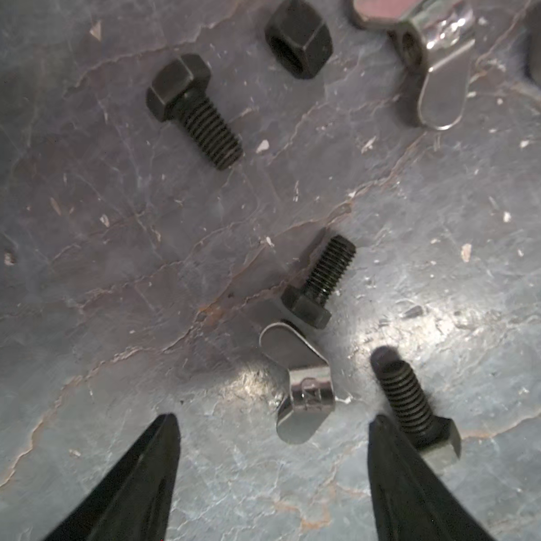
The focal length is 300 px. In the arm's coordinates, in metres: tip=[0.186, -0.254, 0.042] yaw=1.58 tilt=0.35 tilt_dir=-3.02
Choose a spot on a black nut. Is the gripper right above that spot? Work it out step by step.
Black nut: pixel (299, 44)
Where the gripper would land: (269, 377)
Error right in the picture ≈ 0.011 m
Error up in the picture ≈ 0.113 m
Picture right, in the arm's axes = (cos(yaw), sin(yaw)) = (cos(1.58), sin(1.58)) = (-0.009, 1.000)
Picture up, in the arm's axes = (-sin(yaw), cos(yaw)) = (-1.000, -0.009)
Move = error right * picture right + error up * picture up = 0.011 * (-0.009, 1.000) + 0.113 * (-1.000, -0.009) = (-0.113, 0.010) m
Target = tip + move = (0.186, -0.254) + (-0.113, 0.010) = (0.073, -0.244) m
Distance to move = sqrt((-0.113)^2 + 0.010^2) = 0.113 m
Lined up (within 0.02 m)? 0.113 >= 0.02, so no
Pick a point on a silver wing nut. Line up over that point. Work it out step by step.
Silver wing nut: pixel (303, 398)
Where the gripper would land: (269, 377)
Error right in the picture ≈ 0.014 m
Error up in the picture ≈ -0.003 m
Picture right, in the arm's axes = (cos(yaw), sin(yaw)) = (cos(1.58), sin(1.58)) = (-0.009, 1.000)
Picture up, in the arm's axes = (-sin(yaw), cos(yaw)) = (-1.000, -0.009)
Move = error right * picture right + error up * picture up = 0.014 * (-0.009, 1.000) + (-0.003) * (-1.000, -0.009) = (0.003, 0.014) m
Target = tip + move = (0.186, -0.254) + (0.003, 0.014) = (0.189, -0.240) m
Distance to move = sqrt(0.003^2 + 0.014^2) = 0.014 m
Lined up already (within 0.02 m)? 0.014 < 0.02, so yes
